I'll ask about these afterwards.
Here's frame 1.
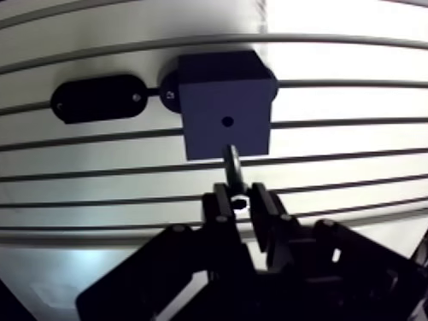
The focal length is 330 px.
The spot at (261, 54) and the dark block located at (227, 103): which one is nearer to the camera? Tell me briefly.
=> The closer one is the dark block located at (227, 103).
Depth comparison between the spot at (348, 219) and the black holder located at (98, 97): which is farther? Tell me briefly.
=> The spot at (348, 219) is farther.
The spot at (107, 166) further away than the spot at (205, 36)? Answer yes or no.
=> yes
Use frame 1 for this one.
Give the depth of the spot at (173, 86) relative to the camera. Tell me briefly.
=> The camera is 31.1 cm from the spot at (173, 86).
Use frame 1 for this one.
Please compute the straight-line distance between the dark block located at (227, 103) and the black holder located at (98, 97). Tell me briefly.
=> About 13.2 cm apart.
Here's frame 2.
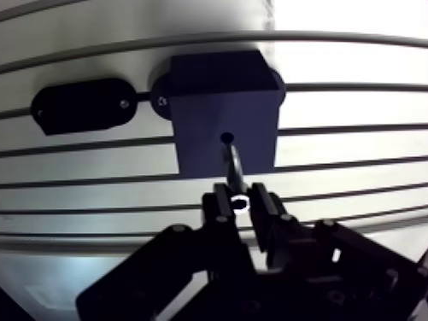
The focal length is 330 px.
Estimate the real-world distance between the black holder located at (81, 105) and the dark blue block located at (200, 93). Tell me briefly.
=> approx 12.2 cm
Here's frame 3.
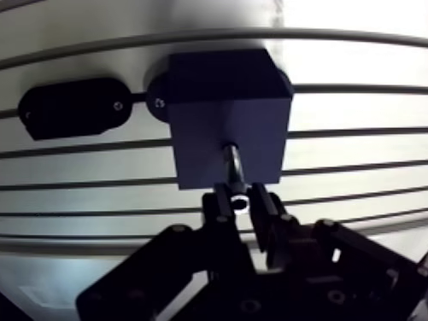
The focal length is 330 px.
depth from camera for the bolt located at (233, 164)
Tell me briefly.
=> Roughly 19.2 cm.
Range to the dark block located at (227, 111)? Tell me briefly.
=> Maybe 19.2 cm.
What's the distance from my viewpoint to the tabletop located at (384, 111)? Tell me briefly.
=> Estimated at 28.5 cm.
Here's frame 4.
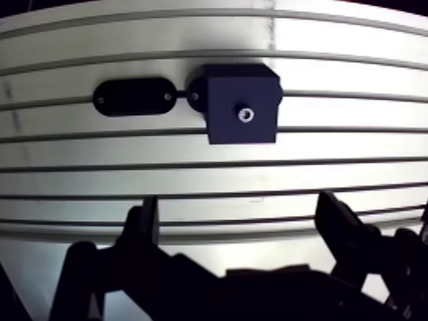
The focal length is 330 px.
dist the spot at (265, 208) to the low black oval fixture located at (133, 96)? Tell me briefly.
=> 25.1 cm or so.
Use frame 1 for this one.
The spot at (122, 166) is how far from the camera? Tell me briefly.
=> Depth: 37.6 cm.
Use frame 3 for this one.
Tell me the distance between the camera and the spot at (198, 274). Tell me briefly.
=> Maybe 45.5 cm.
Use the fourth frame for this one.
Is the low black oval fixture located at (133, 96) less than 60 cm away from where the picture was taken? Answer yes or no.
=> yes
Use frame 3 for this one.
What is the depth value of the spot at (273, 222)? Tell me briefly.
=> Somewhere near 13.9 cm.
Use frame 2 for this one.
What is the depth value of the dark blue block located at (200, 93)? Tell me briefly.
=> 21.1 cm from the camera.
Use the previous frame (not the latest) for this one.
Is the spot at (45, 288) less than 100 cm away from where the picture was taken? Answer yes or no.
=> yes
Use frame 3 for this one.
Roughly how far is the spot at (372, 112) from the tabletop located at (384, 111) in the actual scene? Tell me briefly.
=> That's roughly 1.5 cm.
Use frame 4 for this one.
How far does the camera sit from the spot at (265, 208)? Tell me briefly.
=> 48.6 cm, roughly.
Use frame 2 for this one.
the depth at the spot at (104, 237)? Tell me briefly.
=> That's 41.7 cm.
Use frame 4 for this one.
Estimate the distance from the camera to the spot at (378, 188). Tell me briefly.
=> About 49.0 cm from the camera.
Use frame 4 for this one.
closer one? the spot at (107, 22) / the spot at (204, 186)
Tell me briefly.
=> The spot at (107, 22) is in front.
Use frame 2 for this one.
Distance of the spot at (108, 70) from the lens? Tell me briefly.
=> 26.4 cm.
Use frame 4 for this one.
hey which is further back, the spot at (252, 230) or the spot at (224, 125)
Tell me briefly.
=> The spot at (252, 230) is the farther one.
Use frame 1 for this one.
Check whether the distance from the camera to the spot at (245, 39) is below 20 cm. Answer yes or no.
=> no
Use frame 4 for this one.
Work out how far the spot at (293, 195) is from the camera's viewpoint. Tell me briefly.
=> Somewhere near 48.0 cm.
